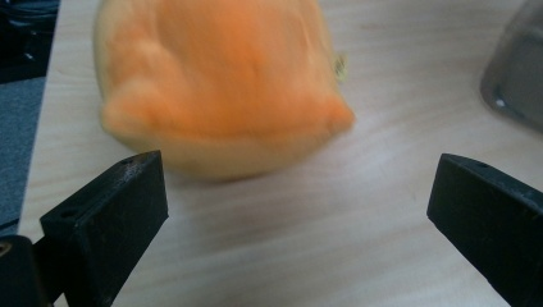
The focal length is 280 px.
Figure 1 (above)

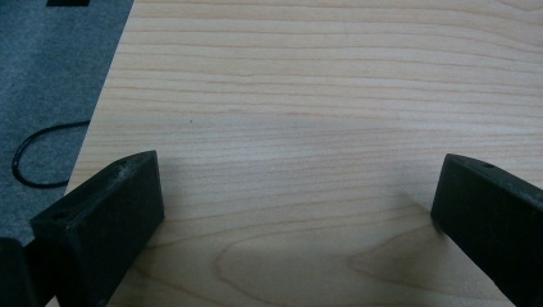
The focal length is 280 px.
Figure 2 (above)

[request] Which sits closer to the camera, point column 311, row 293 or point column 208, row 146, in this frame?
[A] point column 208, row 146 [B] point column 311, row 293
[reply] [B] point column 311, row 293
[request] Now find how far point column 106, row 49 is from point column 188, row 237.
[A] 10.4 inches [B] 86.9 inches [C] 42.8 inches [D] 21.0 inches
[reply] [C] 42.8 inches
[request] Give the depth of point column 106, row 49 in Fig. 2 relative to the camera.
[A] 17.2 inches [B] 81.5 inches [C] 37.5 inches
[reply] [C] 37.5 inches
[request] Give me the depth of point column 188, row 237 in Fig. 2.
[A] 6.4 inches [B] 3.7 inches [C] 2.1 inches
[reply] [B] 3.7 inches
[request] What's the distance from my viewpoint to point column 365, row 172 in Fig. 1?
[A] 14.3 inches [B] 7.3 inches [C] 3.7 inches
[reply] [B] 7.3 inches
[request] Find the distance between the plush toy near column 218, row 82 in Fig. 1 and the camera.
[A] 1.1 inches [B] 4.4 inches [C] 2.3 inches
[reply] [B] 4.4 inches
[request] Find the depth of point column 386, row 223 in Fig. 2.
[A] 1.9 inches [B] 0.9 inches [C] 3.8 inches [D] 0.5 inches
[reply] [C] 3.8 inches
